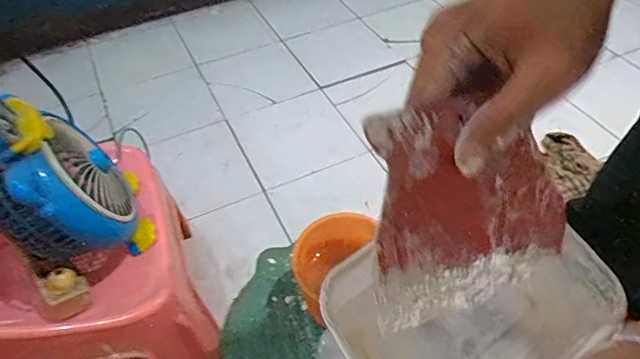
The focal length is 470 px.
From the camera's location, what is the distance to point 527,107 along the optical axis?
22.4 cm

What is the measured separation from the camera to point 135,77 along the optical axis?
1.322 meters

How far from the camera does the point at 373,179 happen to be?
48.68 inches

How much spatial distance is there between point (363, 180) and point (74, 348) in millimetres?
778

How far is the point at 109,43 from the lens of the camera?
141.9cm

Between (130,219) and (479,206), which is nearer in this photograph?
(479,206)

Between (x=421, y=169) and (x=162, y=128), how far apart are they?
108.0 centimetres

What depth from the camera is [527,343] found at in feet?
0.997

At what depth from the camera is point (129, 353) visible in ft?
2.254

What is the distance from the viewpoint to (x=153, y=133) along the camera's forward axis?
1.192 m

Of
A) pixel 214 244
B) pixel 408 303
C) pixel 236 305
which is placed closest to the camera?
pixel 408 303

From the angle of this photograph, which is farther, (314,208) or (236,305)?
(314,208)

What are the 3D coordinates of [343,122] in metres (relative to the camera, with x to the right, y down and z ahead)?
(0.064, -0.155, 1.274)

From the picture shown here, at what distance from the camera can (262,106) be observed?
131.8 cm

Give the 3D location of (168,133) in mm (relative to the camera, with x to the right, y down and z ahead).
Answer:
(-385, -116, 1201)

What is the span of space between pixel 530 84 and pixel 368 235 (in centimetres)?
46.8

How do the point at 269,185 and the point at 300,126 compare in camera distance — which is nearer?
the point at 269,185

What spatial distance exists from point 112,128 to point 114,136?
0.050 meters

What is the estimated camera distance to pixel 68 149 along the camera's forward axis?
61.9 cm

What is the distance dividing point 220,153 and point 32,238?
0.618 meters

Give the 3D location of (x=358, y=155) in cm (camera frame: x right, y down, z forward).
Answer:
(9.7, -6.2, 120.0)

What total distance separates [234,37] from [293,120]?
1.312 ft

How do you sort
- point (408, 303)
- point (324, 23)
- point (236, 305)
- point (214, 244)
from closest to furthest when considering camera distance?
point (408, 303)
point (236, 305)
point (214, 244)
point (324, 23)
